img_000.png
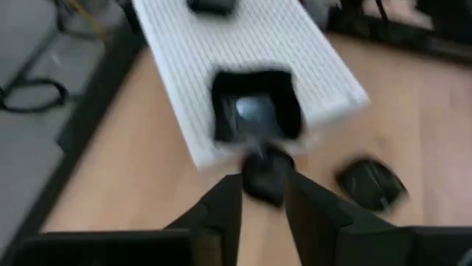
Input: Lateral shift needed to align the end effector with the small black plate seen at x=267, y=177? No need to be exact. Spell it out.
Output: three centimetres to the right
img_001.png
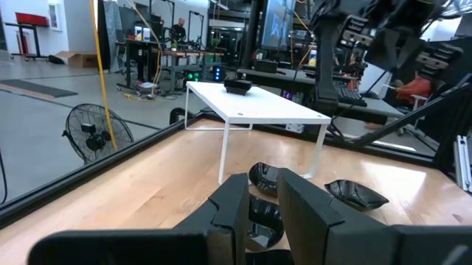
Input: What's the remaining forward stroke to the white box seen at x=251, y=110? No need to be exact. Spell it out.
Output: thirty-three centimetres
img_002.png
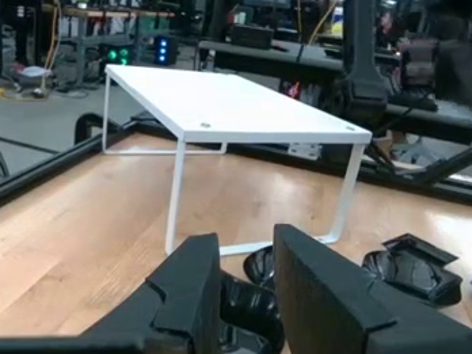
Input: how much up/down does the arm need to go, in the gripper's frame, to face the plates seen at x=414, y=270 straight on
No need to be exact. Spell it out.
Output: nineteen centimetres down
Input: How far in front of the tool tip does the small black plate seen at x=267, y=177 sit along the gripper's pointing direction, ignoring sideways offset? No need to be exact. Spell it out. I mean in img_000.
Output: twenty-one centimetres
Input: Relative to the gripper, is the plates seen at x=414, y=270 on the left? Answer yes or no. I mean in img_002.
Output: no
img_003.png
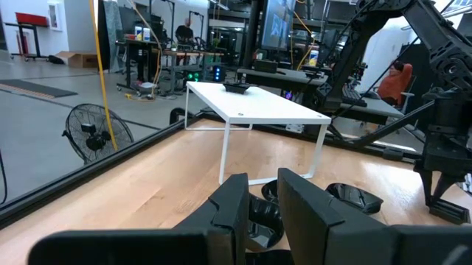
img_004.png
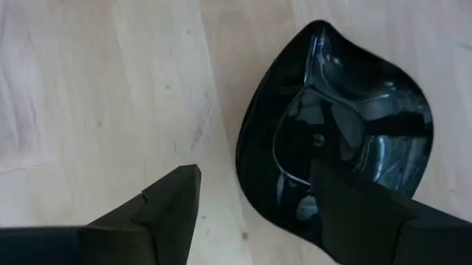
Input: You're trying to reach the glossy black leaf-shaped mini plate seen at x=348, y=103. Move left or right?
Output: right
